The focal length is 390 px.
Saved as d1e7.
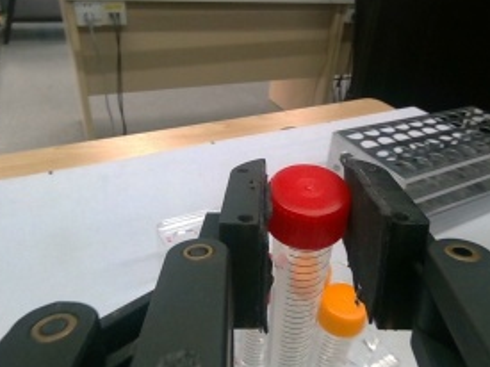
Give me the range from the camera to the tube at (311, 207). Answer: 10cm
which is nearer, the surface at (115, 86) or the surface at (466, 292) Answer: The surface at (466, 292)
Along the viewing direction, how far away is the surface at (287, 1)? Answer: 166cm
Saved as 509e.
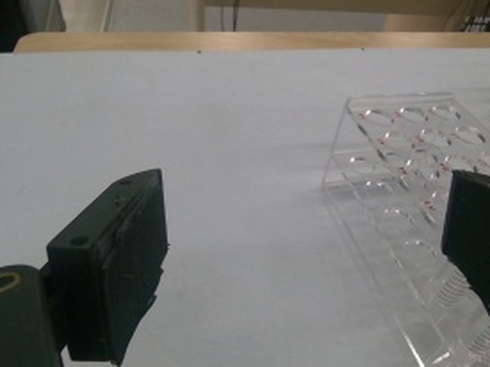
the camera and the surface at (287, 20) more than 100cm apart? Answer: Yes
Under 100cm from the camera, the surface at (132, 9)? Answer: No
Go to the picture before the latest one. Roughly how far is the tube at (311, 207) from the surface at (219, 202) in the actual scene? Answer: 32cm
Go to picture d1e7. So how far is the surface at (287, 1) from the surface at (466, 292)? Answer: 180cm
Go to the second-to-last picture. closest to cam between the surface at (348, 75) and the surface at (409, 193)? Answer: The surface at (409, 193)
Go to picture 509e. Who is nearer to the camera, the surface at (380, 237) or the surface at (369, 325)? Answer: The surface at (369, 325)
